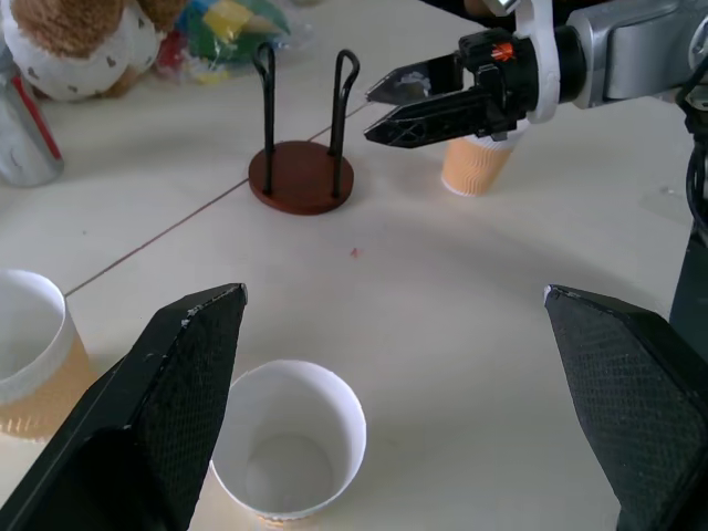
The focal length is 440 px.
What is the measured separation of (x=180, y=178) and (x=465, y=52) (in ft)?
0.885

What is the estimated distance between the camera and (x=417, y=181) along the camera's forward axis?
1.461ft

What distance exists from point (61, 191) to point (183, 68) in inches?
7.81

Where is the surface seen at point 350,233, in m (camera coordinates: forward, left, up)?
(0.390, 0.003, 0.029)

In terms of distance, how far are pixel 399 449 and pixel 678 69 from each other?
0.287 metres

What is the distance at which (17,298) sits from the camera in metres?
0.226

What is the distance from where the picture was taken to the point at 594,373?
0.081 m

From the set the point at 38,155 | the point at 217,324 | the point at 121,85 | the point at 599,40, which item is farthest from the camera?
the point at 121,85

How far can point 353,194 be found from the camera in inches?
16.65

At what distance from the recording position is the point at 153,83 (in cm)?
48.4

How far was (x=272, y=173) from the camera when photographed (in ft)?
1.345

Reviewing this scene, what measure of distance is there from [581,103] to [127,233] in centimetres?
35.1

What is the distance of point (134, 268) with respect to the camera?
0.339 metres

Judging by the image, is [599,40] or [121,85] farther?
[121,85]

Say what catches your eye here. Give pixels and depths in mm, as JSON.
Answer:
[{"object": "holder", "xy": [302, 175], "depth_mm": 414}]

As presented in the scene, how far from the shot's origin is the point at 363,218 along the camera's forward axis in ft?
1.326

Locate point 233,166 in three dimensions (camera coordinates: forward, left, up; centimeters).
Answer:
(42.5, 11.6, 9.7)

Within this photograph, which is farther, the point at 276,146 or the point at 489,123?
the point at 276,146
